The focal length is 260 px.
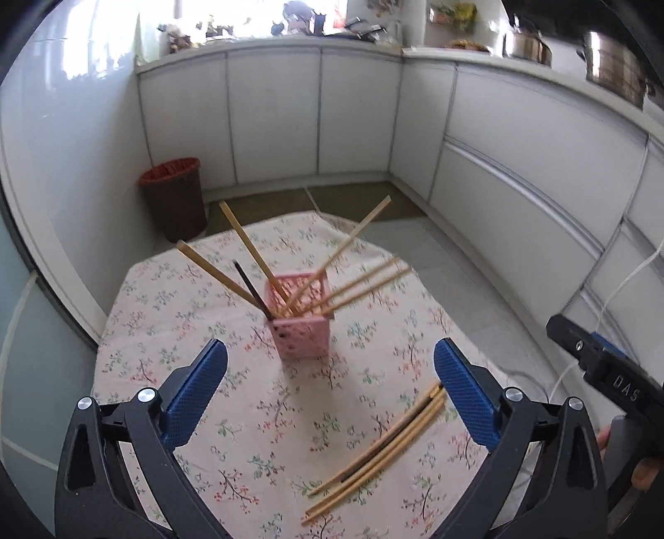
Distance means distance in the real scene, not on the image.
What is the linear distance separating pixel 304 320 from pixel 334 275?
20.4cm

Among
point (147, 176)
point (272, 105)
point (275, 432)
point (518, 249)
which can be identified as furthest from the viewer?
point (272, 105)

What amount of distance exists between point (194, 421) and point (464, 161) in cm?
99.9

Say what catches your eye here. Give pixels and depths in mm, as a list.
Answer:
- red liner [172,168]: 877 mm
- floral tablecloth [249,435]: 251 mm
- pink perforated holder [302,328]: 282 mm

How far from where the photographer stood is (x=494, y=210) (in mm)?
711

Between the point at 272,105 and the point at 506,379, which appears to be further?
the point at 272,105

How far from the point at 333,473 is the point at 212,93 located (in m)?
1.22

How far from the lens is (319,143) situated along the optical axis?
111.0cm

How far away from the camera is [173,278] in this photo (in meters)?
0.43

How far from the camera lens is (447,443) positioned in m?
0.25

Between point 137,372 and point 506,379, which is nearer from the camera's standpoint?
point 137,372

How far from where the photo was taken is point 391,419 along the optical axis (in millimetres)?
277

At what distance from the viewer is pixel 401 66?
90.4 cm

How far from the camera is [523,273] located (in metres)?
0.64

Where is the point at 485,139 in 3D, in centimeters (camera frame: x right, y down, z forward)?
(50.6, -43.7, 65.6)

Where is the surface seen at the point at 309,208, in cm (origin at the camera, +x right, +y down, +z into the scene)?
(-10.6, -28.5, 113.7)

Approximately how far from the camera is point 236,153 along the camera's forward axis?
101.5 cm

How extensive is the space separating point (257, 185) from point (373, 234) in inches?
24.40
